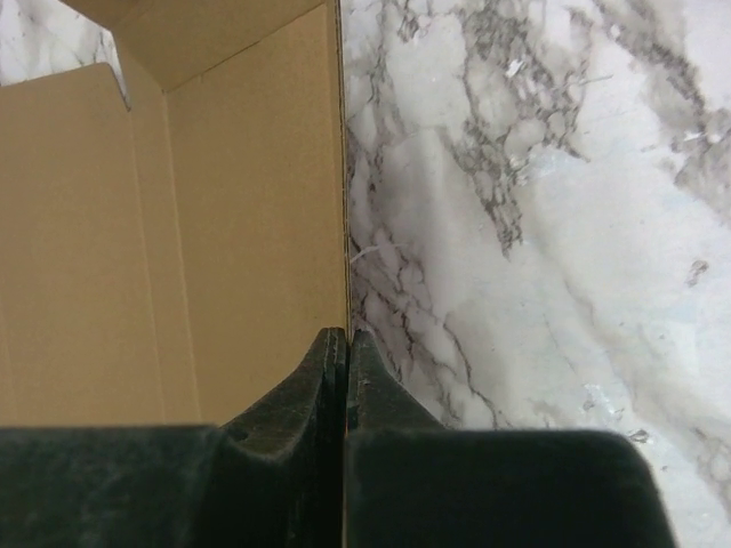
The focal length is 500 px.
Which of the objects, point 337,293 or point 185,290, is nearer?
point 337,293

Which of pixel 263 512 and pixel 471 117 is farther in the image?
pixel 471 117

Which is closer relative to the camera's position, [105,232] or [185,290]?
[185,290]

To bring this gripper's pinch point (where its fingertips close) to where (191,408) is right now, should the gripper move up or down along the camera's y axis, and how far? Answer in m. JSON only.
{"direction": "down", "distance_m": 0.049}

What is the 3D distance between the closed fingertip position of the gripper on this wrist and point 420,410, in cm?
6.8

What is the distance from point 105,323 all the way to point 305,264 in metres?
0.166

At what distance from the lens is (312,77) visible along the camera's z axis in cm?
15.7

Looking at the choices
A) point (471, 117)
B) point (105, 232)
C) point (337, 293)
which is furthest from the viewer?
point (105, 232)

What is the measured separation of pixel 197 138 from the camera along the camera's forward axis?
0.715 feet

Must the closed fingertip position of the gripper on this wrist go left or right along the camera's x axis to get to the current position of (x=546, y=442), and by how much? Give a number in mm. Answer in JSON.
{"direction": "right", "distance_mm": 16}

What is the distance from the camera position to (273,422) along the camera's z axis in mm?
78

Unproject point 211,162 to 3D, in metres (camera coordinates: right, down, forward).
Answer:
(-0.065, -0.047, 0.210)

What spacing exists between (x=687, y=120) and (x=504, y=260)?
10.2 cm

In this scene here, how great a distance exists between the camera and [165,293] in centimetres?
25.2

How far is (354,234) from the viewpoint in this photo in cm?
26.6

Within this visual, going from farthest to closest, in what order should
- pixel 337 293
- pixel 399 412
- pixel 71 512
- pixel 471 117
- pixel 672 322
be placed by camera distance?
pixel 471 117
pixel 672 322
pixel 337 293
pixel 399 412
pixel 71 512

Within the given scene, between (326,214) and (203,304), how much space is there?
3.99 inches

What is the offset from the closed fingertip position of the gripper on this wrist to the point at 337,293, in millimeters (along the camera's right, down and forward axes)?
(-4, -14, 5)

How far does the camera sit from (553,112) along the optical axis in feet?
0.777

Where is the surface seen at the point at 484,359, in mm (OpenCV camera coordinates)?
(59, 42, 247)

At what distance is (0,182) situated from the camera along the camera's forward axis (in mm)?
317

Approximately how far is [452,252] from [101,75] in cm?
21.4

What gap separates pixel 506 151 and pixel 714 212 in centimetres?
9.6

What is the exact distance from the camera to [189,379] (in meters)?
0.251

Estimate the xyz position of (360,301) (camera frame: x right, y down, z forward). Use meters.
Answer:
(-0.003, 0.015, 0.266)

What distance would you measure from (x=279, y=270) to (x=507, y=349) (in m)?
0.127

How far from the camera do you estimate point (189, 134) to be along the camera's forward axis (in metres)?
0.224
